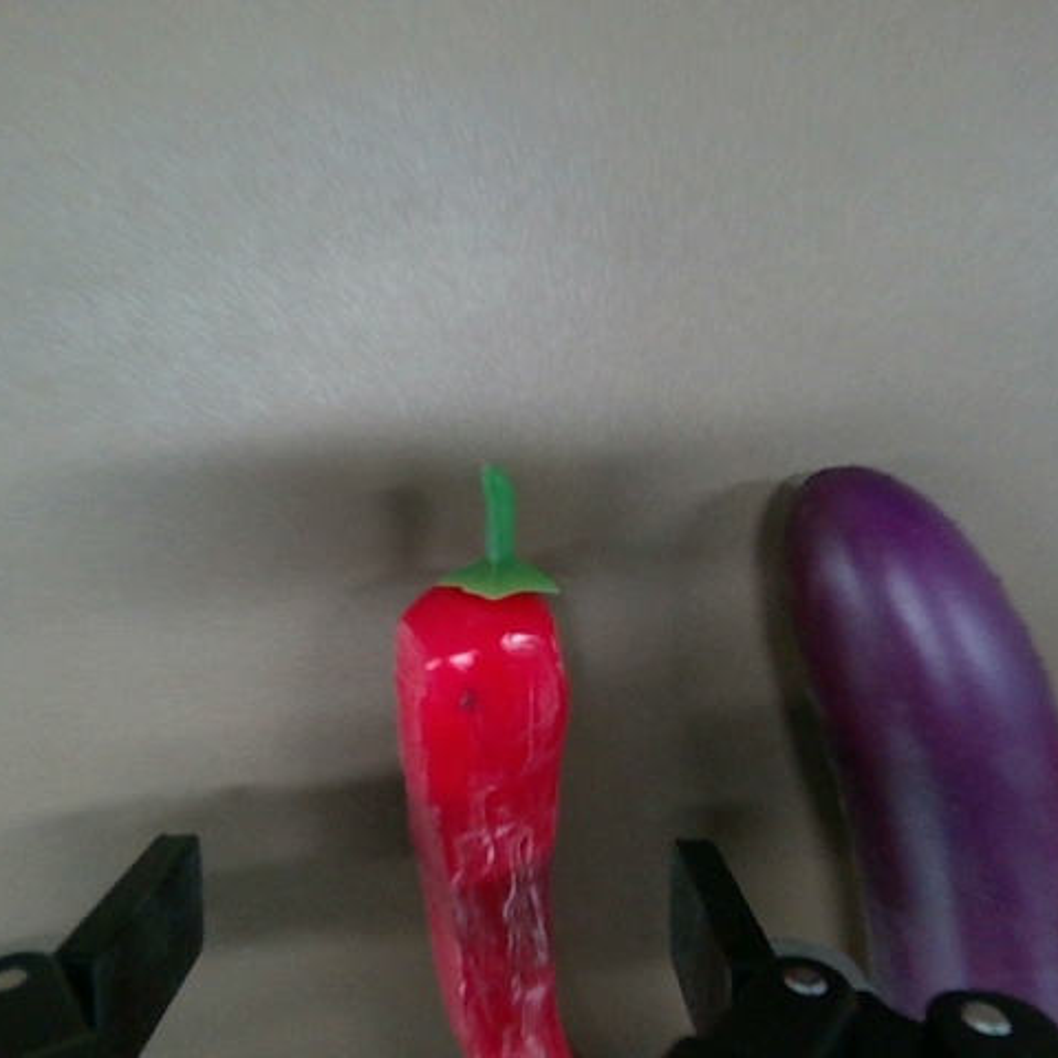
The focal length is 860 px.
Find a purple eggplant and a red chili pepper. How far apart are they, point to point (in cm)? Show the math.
Purple eggplant: at (953, 754), depth ≈ 14.2 cm
Red chili pepper: at (481, 682), depth ≈ 14.0 cm
Gap across the image ≈ 8.0 cm
Depth gap = 14.2 − 14.0 = 0.2 cm
Straight-line distance = √(gap across the image² + depth gap²) = √(8.0² + 0.2²) = 8.0 cm
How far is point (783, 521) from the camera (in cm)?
17.0
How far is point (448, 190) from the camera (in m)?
0.15
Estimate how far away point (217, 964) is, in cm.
17.4
